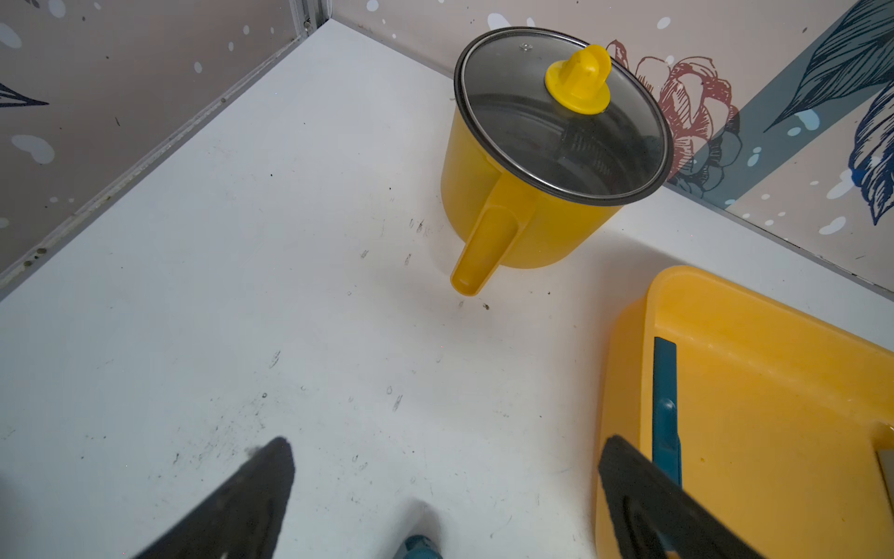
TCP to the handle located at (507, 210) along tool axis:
0.13m
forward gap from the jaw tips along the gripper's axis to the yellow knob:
0.18m
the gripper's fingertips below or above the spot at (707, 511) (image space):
above
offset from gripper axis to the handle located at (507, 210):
0.04m to the right, 0.03m up
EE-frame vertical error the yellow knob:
0.10m up
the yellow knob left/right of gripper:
right
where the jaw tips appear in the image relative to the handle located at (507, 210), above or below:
below
